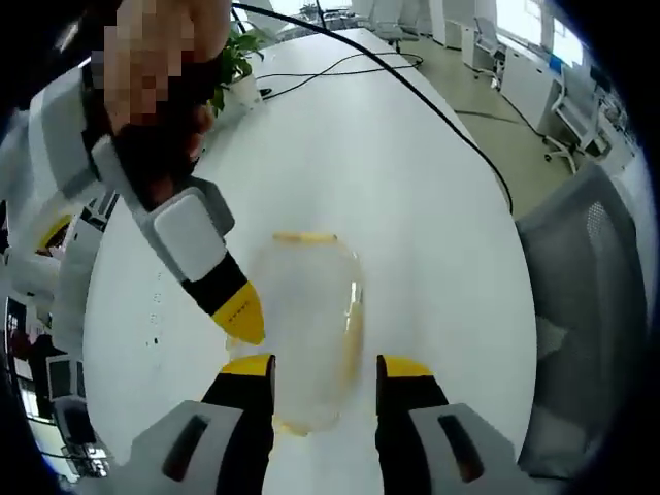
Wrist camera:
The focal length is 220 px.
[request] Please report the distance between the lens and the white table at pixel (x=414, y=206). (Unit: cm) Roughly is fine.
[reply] 27 cm.
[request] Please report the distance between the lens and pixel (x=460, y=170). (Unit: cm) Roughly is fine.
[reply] 27 cm.
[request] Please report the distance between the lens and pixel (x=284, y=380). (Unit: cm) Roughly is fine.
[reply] 22 cm.
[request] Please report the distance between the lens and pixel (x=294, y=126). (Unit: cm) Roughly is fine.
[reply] 40 cm.
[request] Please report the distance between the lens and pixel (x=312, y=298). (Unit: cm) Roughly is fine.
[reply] 25 cm.
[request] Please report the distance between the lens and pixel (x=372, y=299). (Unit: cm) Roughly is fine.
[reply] 24 cm.
